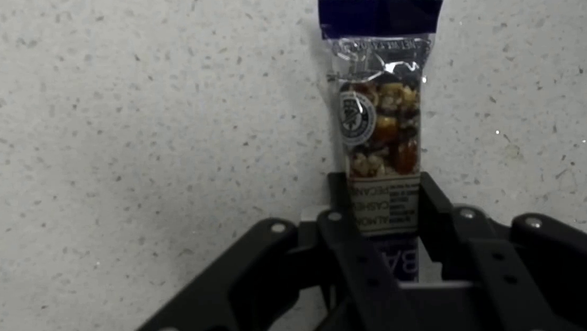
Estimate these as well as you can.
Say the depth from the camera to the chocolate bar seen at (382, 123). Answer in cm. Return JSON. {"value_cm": 14.3}
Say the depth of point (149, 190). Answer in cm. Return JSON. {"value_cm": 18.2}
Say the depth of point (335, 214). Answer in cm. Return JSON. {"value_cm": 13.0}
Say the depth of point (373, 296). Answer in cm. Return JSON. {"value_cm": 8.2}
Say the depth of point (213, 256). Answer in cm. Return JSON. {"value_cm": 18.7}
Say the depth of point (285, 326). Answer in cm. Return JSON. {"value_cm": 19.1}
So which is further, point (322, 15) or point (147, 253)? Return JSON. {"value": "point (147, 253)"}
